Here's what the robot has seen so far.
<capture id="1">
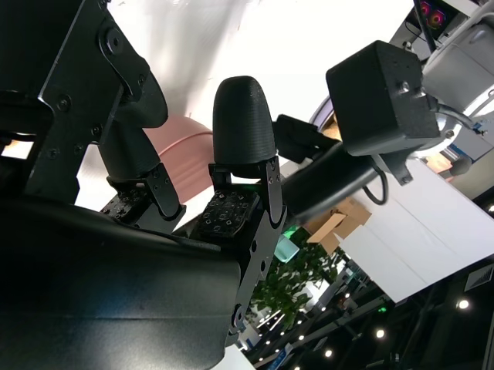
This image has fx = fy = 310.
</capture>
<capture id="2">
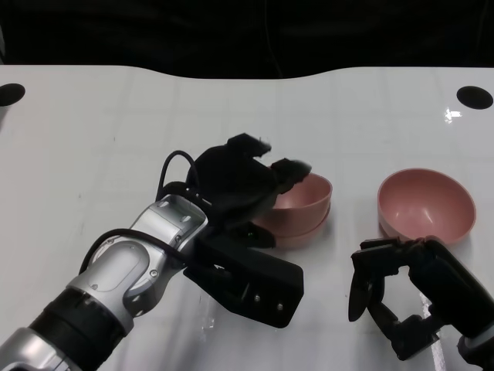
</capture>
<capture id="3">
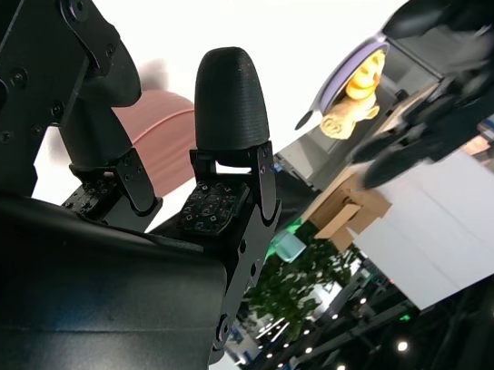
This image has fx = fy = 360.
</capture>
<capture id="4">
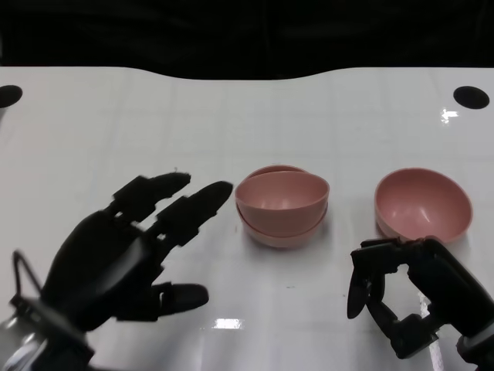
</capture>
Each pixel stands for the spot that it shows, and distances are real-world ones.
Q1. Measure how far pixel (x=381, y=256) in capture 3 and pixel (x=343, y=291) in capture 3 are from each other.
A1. Approximately 2.41 m

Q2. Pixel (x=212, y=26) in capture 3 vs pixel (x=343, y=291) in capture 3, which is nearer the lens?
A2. Pixel (x=212, y=26) in capture 3

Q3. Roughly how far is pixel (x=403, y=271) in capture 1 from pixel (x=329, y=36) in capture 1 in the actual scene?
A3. Approximately 2.14 m

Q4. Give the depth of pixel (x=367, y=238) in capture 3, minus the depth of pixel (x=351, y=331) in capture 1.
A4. -2.02 m

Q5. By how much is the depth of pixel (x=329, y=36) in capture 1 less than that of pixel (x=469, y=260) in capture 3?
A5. 1.55 m

